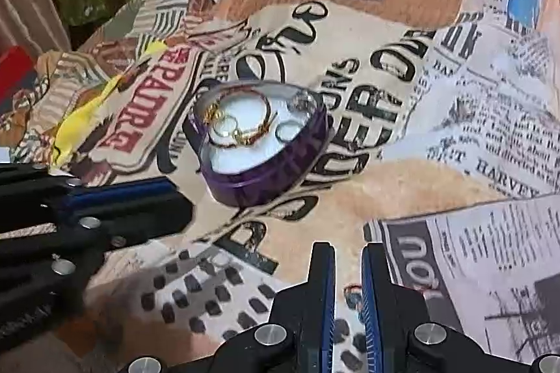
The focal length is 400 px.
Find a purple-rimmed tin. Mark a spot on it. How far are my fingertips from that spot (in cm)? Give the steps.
Where the fingertips would meet: pixel (343, 268), depth ≈ 12.9 cm
Purple-rimmed tin: pixel (253, 186), depth ≈ 26.4 cm
Ahead = object depth − fingertip depth = 26.4 − 12.9 = 13.5 cm
Right of the fingertips ≈ -5.8 cm
Down from the fingertips ≈ -1.7 cm
Distance = √(ahead² + right² + down²) = √(13.5² + (-5.8)² + (-1.7)²) = 14.8 cm
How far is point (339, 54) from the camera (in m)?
0.369
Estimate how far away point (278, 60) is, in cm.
35.1
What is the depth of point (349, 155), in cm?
29.6
